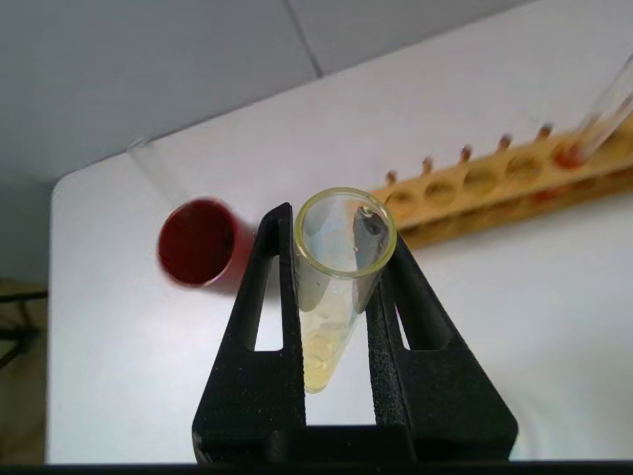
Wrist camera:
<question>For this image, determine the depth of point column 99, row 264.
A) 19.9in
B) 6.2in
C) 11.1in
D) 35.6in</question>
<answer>A</answer>
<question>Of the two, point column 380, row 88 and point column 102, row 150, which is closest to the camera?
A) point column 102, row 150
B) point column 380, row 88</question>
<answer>B</answer>
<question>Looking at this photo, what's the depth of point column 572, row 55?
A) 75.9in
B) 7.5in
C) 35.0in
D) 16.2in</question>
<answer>D</answer>
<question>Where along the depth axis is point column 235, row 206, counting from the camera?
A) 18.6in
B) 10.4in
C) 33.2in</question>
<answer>A</answer>
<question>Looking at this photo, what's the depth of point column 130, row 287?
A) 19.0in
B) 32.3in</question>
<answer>A</answer>
